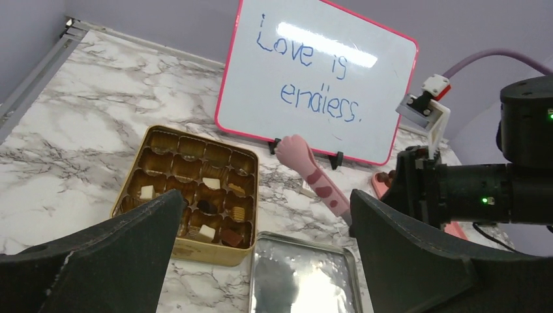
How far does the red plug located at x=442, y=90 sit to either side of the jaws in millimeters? Close to 163mm right.
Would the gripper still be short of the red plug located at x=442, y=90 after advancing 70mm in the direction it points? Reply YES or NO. YES
